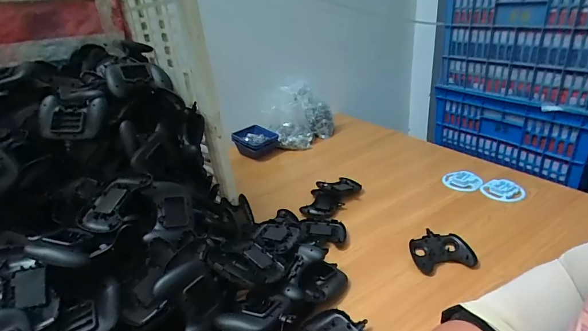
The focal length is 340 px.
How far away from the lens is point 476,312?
0.932ft

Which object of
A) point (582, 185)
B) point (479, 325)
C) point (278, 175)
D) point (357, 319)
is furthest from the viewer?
point (582, 185)

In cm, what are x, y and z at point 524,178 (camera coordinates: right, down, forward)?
(64.3, 3.8, 95.9)

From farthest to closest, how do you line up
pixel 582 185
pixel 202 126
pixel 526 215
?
pixel 582 185 → pixel 526 215 → pixel 202 126

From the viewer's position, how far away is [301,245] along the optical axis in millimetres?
691

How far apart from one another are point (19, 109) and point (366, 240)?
762mm

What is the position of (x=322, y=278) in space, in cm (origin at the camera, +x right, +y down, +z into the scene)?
(5.5, 22.0, 67.0)

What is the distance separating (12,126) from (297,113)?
805 millimetres

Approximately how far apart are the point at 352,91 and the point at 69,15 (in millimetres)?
1141

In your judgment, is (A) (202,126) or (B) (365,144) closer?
(A) (202,126)

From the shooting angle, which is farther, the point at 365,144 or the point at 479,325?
the point at 365,144

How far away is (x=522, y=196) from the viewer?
2.958ft

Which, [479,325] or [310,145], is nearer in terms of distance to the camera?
[479,325]

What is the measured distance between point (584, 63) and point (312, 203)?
0.980 meters

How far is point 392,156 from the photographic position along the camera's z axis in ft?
3.793

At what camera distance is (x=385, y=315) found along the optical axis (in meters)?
0.612

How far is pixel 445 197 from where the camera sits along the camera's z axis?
939mm

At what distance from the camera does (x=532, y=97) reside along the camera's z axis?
119.1 cm

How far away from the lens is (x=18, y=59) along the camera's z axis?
0.826m

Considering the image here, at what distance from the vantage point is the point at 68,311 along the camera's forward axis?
49.3 cm

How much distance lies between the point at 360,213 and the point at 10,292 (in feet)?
2.318

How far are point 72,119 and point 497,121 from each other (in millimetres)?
1333

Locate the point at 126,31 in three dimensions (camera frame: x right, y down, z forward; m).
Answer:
(-0.432, -0.347, 0.887)
